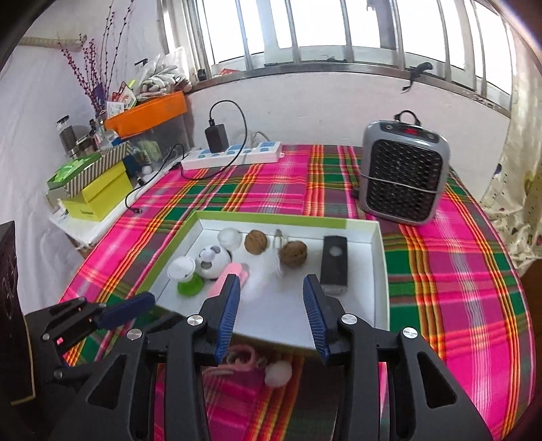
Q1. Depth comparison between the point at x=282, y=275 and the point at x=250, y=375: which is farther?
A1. the point at x=282, y=275

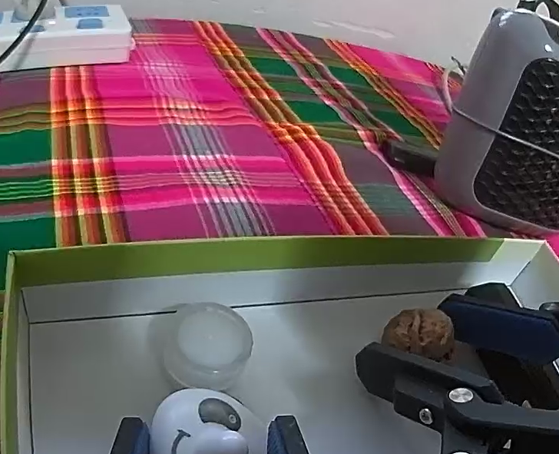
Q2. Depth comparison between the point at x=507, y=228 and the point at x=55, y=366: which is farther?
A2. the point at x=507, y=228

